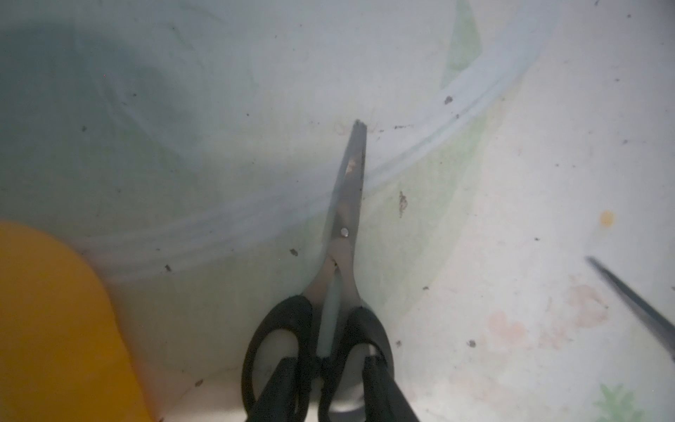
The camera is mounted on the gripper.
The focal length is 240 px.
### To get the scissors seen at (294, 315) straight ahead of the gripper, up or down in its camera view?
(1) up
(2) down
1

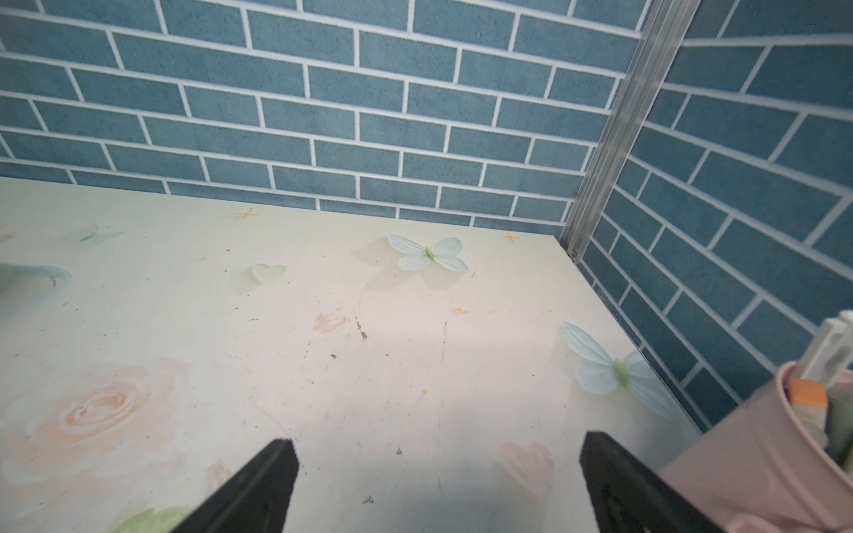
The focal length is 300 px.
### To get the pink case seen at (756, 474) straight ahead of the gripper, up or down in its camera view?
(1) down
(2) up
1

